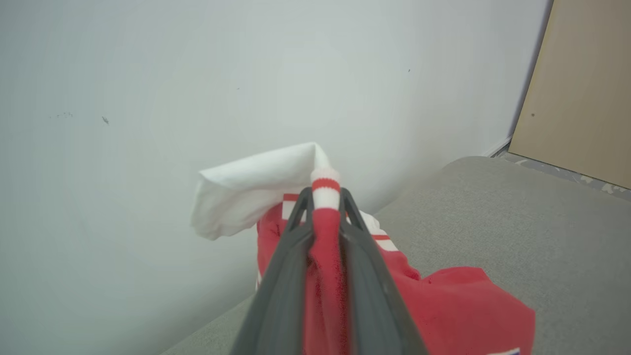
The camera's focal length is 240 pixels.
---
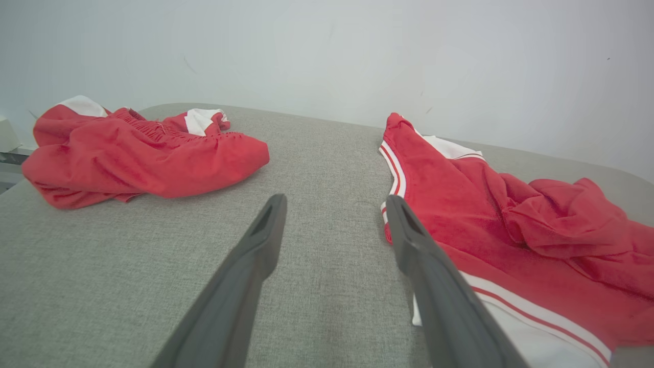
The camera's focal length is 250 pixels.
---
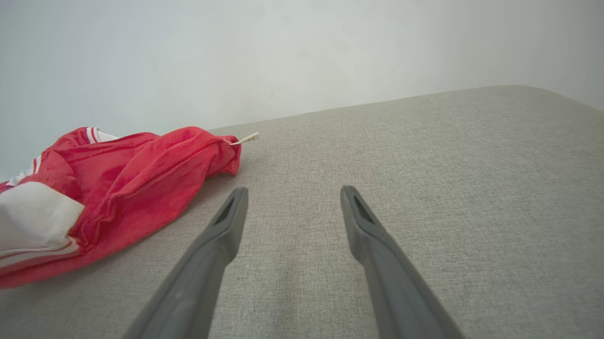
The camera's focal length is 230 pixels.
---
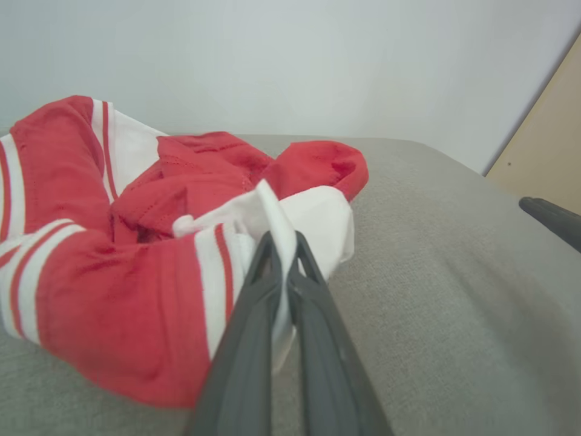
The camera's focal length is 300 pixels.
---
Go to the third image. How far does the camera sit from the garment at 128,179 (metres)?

roughly 0.207 m

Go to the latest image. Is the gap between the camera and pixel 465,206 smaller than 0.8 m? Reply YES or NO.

YES

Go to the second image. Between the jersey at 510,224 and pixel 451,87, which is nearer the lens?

the jersey at 510,224

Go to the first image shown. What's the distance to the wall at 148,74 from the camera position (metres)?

roughly 0.286 m

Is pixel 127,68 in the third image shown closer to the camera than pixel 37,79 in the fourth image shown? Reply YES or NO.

NO

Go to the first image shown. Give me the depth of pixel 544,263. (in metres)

roughly 0.344 m

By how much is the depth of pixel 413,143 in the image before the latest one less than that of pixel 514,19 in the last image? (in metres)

0.567 m

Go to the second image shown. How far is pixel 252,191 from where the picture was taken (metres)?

roughly 0.248 m

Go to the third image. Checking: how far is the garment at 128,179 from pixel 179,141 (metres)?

roughly 0.057 m

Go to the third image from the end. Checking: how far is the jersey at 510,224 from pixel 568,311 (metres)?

roughly 0.077 m

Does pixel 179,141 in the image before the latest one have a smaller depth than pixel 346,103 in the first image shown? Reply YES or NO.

YES

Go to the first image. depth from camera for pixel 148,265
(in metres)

roughly 0.361 m

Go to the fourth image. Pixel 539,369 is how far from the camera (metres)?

roughly 0.249 m

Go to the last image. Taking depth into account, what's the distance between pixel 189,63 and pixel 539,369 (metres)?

roughly 0.635 m

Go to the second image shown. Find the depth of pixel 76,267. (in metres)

roughly 0.171 m

